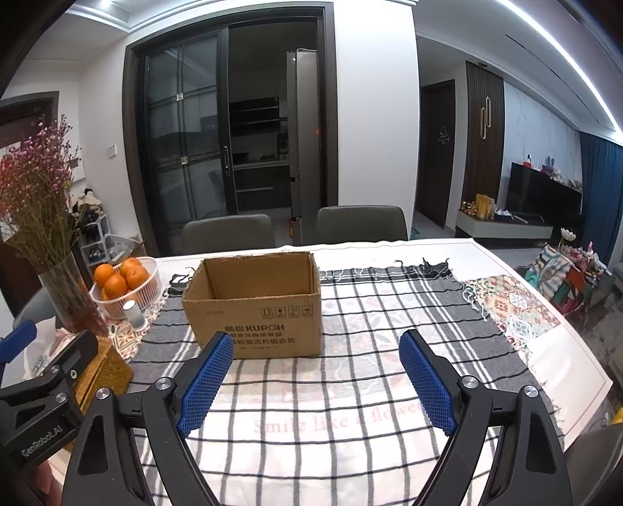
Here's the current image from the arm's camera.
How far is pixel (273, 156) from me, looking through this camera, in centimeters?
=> 338.6 centimeters
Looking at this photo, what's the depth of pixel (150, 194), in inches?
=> 59.2 inches
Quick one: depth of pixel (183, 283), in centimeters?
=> 65.5 centimeters
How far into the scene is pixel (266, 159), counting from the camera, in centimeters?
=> 333.1 centimeters
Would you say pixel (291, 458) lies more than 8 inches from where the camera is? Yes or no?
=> yes
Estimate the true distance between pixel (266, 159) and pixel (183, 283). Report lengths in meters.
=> 3.190 meters
